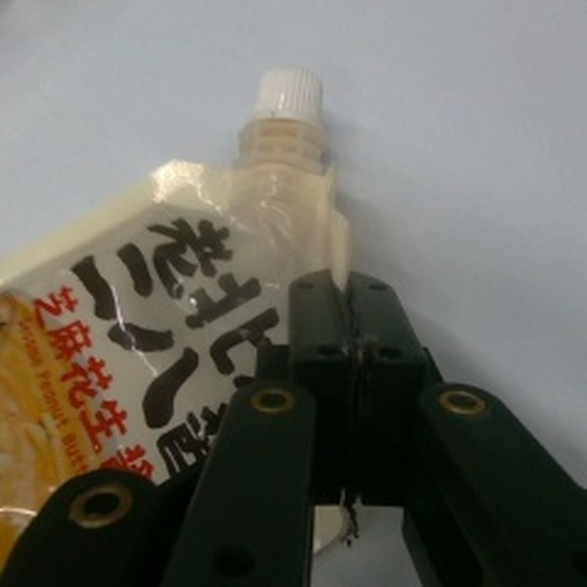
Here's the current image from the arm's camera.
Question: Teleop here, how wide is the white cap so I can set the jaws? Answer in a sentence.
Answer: I'd say 1.6cm.

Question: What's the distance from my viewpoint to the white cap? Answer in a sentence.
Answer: The white cap sits about 13.1cm away.

